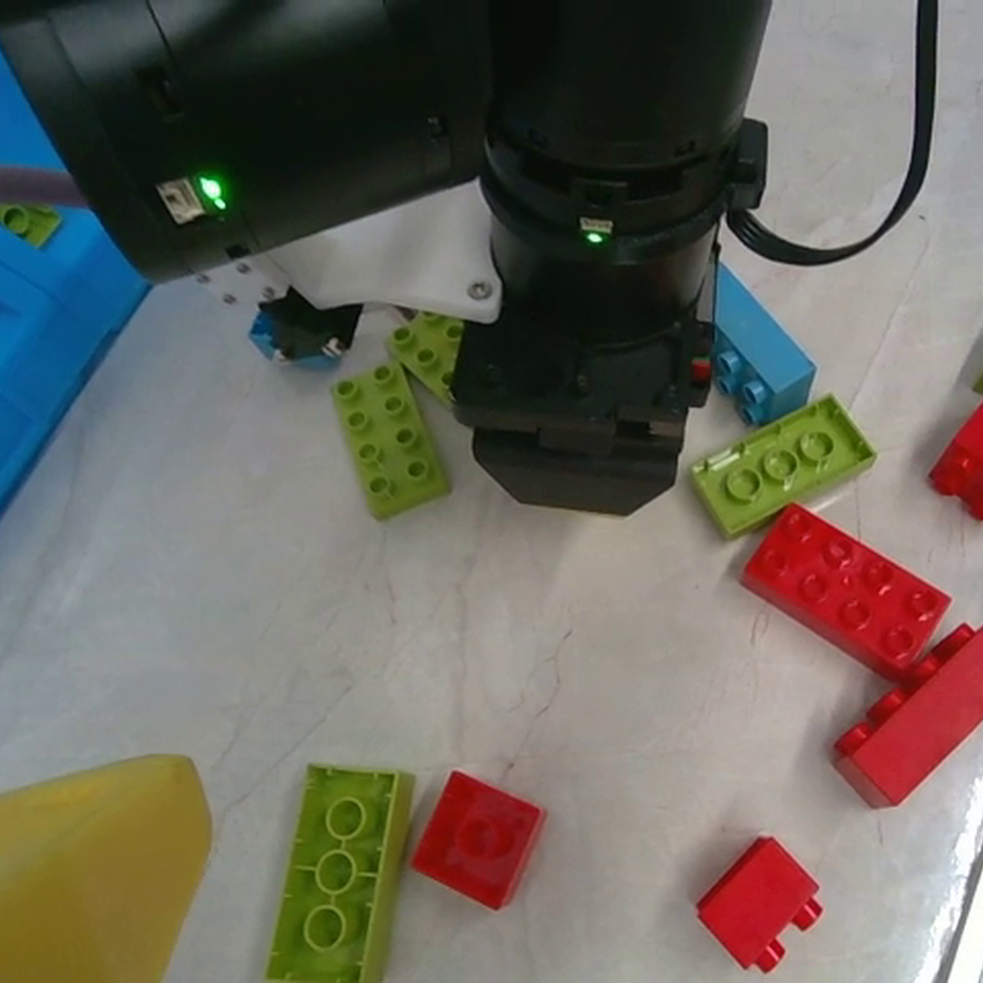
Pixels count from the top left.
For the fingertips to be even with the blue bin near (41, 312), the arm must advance 24.3 cm.
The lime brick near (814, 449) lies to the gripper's right.
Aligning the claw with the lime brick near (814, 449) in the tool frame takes 8.1 cm right and 4.7 cm down.
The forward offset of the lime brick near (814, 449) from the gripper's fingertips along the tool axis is 21.6 cm.
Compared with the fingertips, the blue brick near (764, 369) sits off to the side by 6.0 cm right.
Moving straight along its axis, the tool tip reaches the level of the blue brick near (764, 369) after 21.8 cm.
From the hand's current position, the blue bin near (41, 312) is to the left.
